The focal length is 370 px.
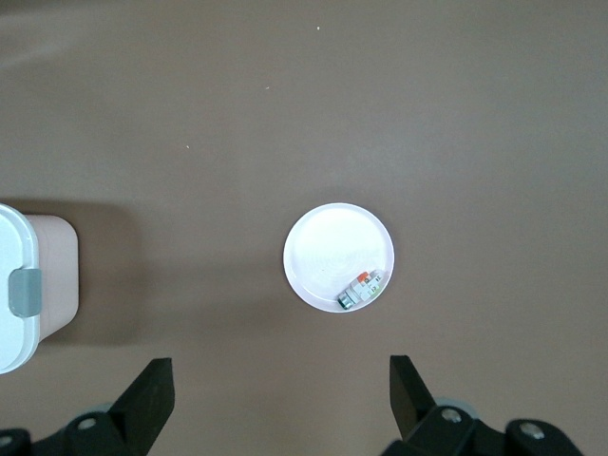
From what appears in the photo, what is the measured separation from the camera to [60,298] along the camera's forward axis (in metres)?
0.579

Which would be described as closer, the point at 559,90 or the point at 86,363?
the point at 559,90

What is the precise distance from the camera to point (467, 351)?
636 mm

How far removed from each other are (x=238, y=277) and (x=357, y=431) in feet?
1.139

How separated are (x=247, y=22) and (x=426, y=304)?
1.848 ft

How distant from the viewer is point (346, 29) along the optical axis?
23.72 inches

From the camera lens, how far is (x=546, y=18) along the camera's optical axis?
59.1 cm

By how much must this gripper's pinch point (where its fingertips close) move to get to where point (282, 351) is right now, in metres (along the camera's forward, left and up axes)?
(0.481, 0.031, -0.154)

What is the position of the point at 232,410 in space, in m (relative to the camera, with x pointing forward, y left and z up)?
(0.656, 0.133, -0.326)

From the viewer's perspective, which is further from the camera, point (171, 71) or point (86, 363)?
point (86, 363)

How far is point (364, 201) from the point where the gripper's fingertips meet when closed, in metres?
0.484

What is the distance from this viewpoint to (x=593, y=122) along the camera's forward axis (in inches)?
23.68

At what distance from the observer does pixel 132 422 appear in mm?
115

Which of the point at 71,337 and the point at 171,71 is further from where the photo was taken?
the point at 71,337

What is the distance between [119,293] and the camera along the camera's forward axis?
64.7cm

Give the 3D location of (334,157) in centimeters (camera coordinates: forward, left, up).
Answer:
(61.9, -4.8, 12.2)

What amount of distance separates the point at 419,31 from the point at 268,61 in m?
0.253

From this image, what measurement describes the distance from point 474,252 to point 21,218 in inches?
27.02

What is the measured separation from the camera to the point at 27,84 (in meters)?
0.625

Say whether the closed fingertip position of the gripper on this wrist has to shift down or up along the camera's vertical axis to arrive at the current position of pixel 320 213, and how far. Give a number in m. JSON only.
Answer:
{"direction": "up", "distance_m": 0.087}

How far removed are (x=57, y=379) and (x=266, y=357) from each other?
1.265 ft

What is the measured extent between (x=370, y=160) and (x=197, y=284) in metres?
0.368

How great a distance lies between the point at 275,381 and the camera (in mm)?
650

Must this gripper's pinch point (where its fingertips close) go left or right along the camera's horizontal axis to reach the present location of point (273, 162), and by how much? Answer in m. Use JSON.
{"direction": "left", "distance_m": 0.045}

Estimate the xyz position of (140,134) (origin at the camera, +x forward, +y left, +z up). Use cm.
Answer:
(62.5, 28.4, 16.3)
